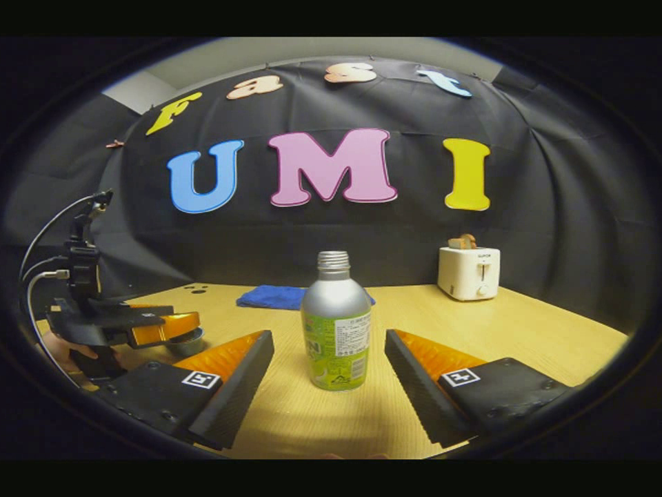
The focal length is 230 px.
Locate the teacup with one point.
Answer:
[189,341]

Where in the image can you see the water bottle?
(335, 322)

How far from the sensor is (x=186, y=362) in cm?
8.6

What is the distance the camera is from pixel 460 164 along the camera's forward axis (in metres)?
0.557

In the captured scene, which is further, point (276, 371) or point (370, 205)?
point (370, 205)

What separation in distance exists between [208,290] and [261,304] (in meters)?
0.279

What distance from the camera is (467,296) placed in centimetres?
47.2

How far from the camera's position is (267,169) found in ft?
2.003

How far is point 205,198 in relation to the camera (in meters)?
0.620

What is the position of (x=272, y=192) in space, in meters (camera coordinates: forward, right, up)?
(0.625, -0.175, 0.193)

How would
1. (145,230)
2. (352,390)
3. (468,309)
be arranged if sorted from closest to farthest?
(352,390) → (468,309) → (145,230)

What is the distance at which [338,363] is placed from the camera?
0.602 feet

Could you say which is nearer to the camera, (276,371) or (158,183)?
(276,371)

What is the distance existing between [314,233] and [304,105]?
490mm

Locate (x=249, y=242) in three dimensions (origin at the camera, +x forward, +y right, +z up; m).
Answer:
(0.670, -0.261, 0.022)

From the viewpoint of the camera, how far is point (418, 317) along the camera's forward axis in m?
0.414

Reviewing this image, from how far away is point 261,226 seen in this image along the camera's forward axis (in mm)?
655

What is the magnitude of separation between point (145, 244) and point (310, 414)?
78.0 cm

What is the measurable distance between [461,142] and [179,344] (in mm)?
898
